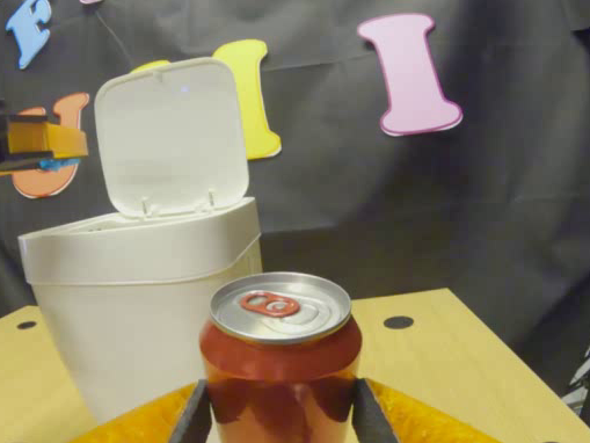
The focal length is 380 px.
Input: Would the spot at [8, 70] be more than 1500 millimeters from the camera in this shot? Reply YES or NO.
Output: NO
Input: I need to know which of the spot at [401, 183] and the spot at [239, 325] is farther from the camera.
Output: The spot at [401, 183]
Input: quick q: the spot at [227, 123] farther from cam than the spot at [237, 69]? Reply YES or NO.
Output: NO
